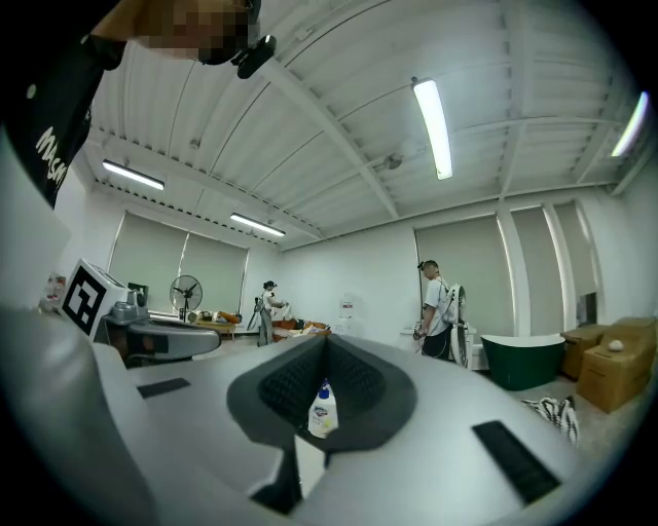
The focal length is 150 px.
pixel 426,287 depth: 2.38 meters
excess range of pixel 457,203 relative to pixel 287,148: 0.44 meters
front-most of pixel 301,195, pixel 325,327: pixel 301,195
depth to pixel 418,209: 2.45 meters
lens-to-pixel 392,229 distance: 2.95 meters
